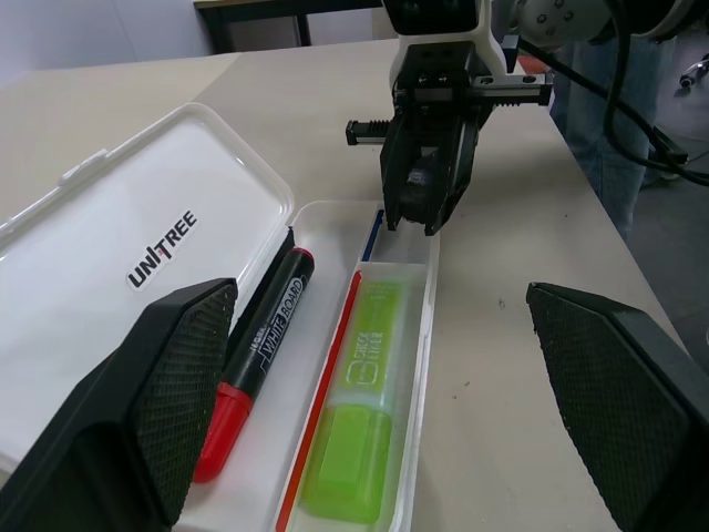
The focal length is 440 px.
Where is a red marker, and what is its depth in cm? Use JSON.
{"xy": [252, 354], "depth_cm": 19.8}
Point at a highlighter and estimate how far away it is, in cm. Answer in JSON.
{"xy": [361, 415], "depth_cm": 17.0}
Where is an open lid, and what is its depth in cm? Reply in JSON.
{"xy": [123, 254], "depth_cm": 19.4}
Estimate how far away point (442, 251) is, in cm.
25.8
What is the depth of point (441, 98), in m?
0.227
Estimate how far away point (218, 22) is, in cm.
104.7
